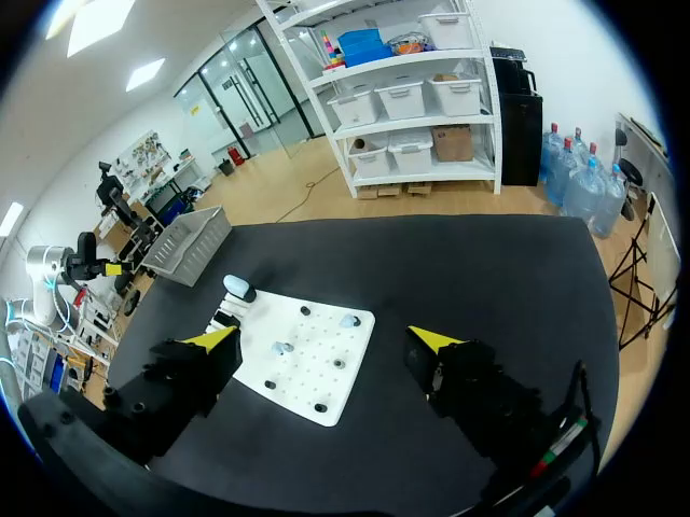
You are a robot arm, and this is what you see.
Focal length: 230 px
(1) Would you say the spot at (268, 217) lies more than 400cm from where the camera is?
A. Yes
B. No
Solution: B.
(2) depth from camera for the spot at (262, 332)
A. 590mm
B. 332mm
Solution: B.
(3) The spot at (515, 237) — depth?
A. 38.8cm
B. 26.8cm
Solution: B.
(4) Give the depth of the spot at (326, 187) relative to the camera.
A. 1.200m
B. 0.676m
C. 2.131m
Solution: C.
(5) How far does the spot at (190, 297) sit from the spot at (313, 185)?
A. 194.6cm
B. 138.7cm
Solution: A.
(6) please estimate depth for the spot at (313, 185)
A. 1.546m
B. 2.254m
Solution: B.
